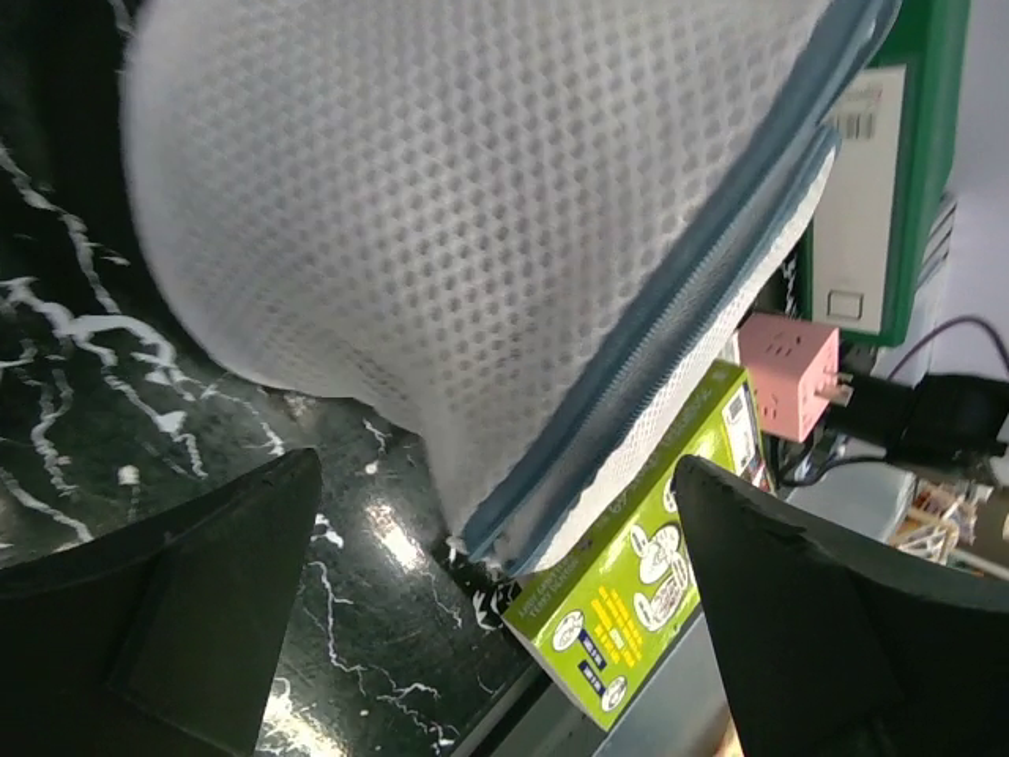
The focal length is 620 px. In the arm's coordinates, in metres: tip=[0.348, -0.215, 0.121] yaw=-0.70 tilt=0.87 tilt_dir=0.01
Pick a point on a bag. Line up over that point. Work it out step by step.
Bag: at (492, 221)
Spot straight below the gripper: (498, 464)
Offset right in the picture ≈ -0.013 m
Offset up in the picture ≈ 0.058 m
Picture right, in the arm's axes = (cos(yaw), sin(yaw)) = (cos(-0.70), sin(-0.70)) = (0.765, -0.644)
Picture up, in the arm's axes = (-sin(yaw), cos(yaw)) = (0.644, 0.765)
Move = offset right × picture right + offset up × picture up = -0.013 × (0.765, -0.644) + 0.058 × (0.644, 0.765) = (0.027, 0.053) m
Target = tip + move = (0.348, -0.215) + (0.027, 0.053) = (0.375, -0.162) m
Distance to move = √(0.027² + 0.053²) = 0.059 m
Lined up to begin with (within 0.02 m)? 0.059 ≥ 0.02, so no
